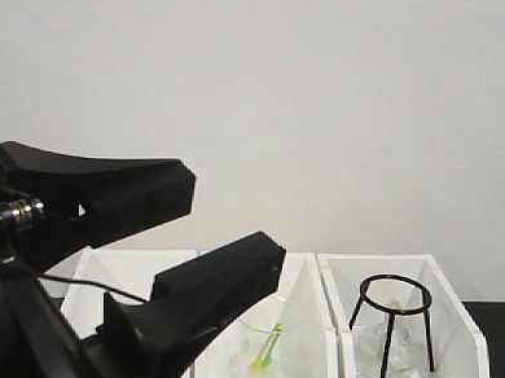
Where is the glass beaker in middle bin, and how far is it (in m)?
(268, 372), 0.805 m
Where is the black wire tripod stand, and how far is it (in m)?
(363, 298), 0.862 m
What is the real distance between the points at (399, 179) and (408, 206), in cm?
4.5
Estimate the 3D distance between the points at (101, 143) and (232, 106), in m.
0.183
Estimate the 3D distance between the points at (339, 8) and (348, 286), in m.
0.360
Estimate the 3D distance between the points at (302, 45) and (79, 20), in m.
0.282
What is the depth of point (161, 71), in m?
0.825
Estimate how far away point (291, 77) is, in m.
0.825
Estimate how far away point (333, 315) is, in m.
0.736
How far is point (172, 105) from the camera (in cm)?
84.2
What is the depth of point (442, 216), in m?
0.904
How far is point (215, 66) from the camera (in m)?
0.822
